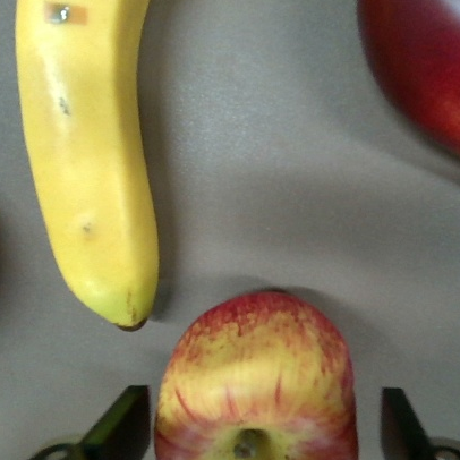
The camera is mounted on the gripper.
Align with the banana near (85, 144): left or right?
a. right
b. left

b.

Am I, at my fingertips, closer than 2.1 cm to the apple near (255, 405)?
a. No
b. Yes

a.

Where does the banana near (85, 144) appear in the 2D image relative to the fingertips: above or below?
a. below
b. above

b.

